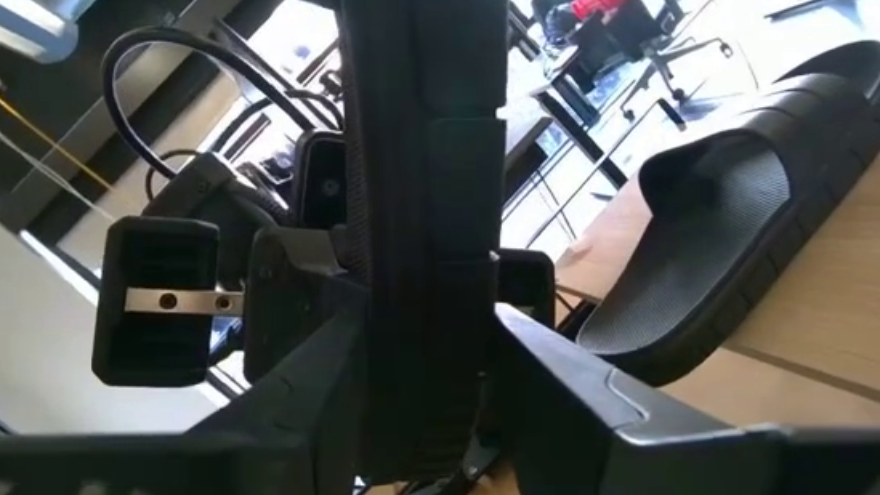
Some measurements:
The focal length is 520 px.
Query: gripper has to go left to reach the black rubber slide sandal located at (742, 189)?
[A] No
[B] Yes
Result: A
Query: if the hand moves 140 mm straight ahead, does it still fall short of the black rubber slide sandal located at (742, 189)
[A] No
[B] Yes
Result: B
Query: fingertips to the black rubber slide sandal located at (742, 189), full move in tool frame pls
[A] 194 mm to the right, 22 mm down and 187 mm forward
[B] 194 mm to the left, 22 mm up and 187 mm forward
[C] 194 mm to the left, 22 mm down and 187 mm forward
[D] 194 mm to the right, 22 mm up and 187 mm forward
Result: A
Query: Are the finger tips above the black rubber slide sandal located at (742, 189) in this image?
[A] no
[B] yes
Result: A
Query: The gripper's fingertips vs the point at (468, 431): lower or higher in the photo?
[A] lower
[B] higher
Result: B
